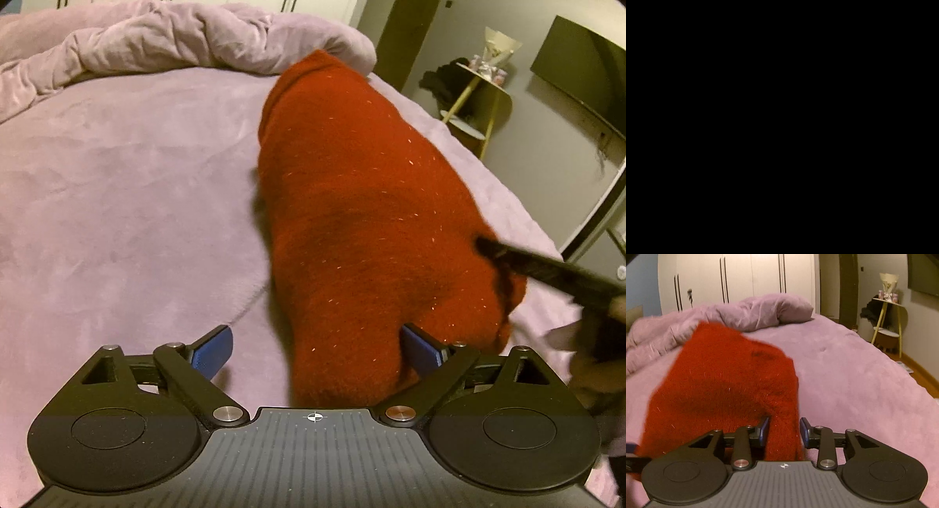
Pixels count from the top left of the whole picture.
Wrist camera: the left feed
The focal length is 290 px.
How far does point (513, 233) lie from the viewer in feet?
1.300

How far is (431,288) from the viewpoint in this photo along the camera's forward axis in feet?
0.492

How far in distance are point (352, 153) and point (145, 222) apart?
188mm

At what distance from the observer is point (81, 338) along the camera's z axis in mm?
152

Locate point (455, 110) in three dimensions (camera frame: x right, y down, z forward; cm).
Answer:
(96.6, -101.0, 165.4)

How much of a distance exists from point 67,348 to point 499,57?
7.618ft

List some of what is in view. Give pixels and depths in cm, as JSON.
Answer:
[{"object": "red garment", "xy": [364, 218], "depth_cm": 17.4}]

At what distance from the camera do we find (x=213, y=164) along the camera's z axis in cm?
31.4

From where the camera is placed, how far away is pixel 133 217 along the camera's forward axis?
0.769ft

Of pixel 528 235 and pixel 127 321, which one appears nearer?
pixel 127 321

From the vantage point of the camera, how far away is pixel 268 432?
56mm

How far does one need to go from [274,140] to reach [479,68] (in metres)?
2.024

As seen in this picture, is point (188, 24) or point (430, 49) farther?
point (430, 49)

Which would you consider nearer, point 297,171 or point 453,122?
point 297,171

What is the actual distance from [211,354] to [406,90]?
326.5cm

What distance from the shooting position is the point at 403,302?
0.149 m

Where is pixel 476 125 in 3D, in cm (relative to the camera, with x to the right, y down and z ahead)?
(125.3, -101.7, 184.7)

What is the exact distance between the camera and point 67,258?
0.187 metres
